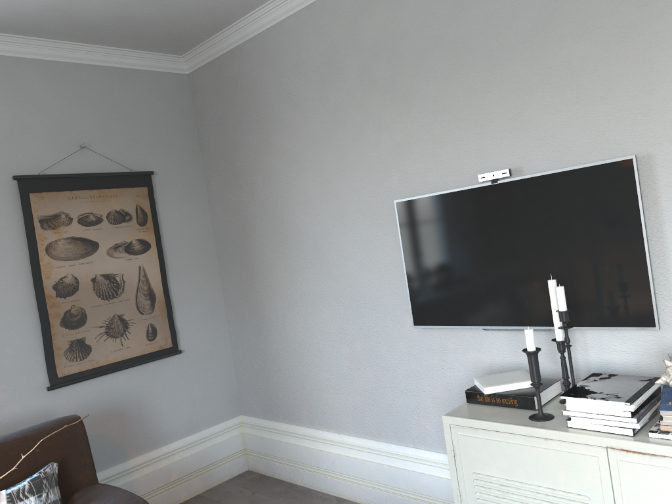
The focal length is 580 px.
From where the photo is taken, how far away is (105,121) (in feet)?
11.2

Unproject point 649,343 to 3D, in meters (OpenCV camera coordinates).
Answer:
(1.11, 0.34, 2.06)

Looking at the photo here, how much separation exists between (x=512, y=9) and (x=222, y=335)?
263 cm

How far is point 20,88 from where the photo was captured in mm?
3112

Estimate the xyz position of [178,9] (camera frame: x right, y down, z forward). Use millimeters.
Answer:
(-819, -1243, 3031)

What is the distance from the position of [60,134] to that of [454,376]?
2.47m

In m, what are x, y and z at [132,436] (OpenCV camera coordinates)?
(-1.18, 1.09, 3.37)

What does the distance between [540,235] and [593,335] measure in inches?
16.7

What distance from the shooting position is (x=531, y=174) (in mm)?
2291

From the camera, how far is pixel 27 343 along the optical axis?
3.02 metres

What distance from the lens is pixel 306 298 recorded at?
331 centimetres

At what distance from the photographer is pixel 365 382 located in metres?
3.07

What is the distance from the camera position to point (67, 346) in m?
3.13

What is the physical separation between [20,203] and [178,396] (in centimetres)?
144

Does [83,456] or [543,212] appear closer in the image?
[543,212]

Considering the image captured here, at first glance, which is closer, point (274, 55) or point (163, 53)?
point (274, 55)

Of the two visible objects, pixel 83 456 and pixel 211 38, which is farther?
pixel 211 38

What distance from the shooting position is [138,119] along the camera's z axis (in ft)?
11.7

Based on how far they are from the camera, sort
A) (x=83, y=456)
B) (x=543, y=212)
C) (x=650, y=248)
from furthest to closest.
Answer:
(x=83, y=456)
(x=543, y=212)
(x=650, y=248)

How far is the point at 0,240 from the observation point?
9.77ft

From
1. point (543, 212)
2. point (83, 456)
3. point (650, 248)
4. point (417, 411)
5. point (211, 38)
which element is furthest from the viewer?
point (211, 38)

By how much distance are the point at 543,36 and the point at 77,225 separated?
2.52m

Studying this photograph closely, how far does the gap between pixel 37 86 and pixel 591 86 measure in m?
2.78
